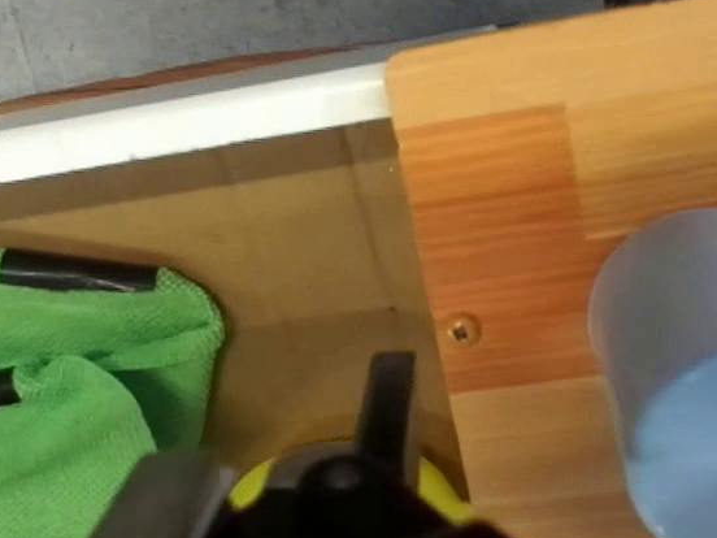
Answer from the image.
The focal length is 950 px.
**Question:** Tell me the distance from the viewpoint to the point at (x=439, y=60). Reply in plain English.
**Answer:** Looks like 7.7 in.

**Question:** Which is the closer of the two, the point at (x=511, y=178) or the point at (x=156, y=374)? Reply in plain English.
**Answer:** The point at (x=511, y=178) sits closer.

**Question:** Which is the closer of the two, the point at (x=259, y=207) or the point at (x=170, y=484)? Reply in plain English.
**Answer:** The point at (x=170, y=484), it seems.

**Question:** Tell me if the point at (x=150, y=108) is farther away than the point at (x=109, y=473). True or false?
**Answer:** false

